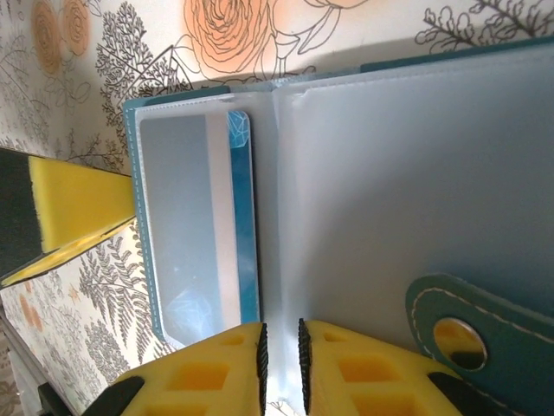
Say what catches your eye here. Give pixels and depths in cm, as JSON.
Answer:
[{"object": "credit cards", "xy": [186, 225], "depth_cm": 11.4}, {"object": "teal strap", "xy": [485, 321], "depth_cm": 5.8}]

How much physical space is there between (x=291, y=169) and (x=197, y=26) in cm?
5.9

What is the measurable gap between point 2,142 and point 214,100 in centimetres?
30.0

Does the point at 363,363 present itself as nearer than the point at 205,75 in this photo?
Yes

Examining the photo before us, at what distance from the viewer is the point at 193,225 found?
0.364 feet

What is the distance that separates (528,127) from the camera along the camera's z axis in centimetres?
5.4

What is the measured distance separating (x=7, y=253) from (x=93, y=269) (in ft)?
0.328

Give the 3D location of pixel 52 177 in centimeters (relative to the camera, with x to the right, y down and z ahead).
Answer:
(-8.3, -1.1, 12.2)

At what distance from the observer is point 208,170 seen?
0.101m

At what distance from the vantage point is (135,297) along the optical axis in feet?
0.594

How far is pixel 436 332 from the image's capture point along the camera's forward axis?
0.065 meters

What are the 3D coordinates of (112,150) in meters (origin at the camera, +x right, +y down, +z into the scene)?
(-0.081, -0.028, 0.162)

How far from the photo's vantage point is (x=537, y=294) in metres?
0.057

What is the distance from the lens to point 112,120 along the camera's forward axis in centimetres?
15.5

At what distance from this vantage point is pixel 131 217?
14.2cm

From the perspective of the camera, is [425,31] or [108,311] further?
[108,311]
